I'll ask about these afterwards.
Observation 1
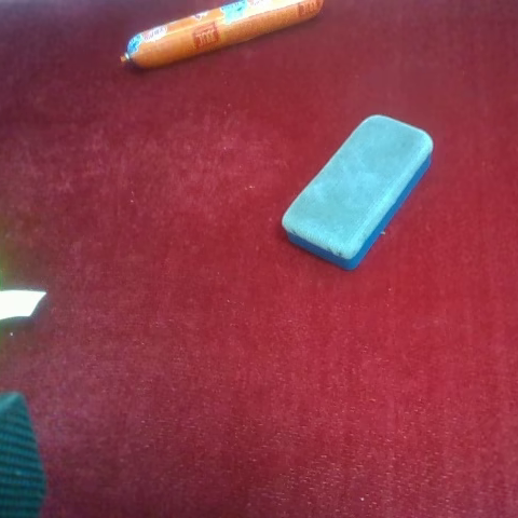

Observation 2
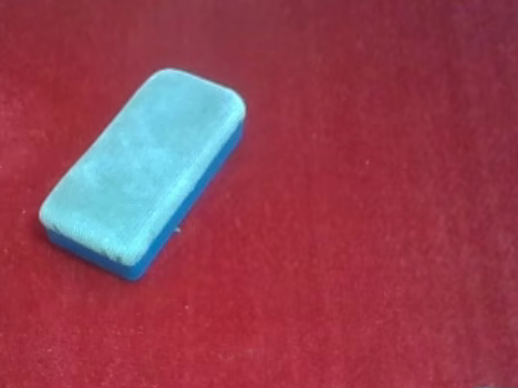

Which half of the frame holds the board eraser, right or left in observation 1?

Right

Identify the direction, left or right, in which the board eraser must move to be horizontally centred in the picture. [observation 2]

Right

